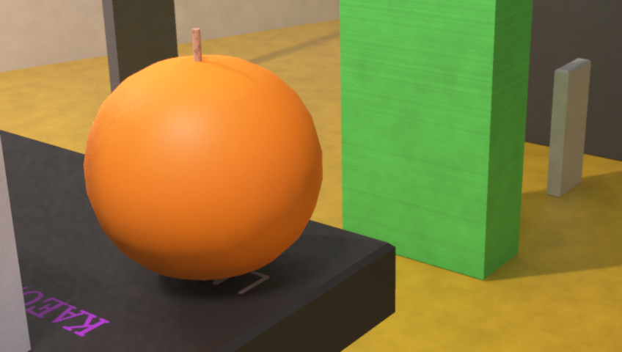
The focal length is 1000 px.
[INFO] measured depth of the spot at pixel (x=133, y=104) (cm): 30.0
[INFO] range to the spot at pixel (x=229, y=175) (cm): 29.1
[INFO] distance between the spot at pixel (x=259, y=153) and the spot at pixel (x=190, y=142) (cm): 2.0
